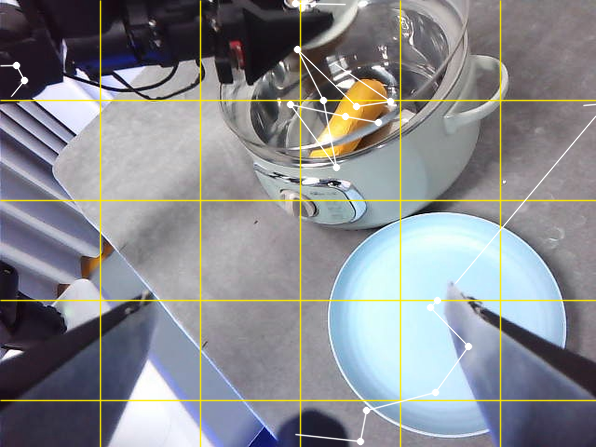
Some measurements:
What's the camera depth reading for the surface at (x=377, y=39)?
47.3 centimeters
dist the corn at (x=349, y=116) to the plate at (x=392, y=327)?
21.7 centimeters
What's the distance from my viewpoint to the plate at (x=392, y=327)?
39.6 centimeters
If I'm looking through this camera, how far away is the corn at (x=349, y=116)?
43.9 centimeters
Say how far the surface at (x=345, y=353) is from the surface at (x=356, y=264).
8.9 centimeters
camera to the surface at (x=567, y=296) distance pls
35.8 centimeters
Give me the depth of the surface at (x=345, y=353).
39.1 centimeters
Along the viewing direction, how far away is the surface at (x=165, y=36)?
32.6 centimeters
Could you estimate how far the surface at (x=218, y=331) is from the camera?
47.4 centimeters
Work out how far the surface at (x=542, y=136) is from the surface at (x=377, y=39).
20.5 centimeters
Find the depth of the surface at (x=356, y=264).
42.8 centimeters
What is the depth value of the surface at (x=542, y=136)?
43.9 centimeters
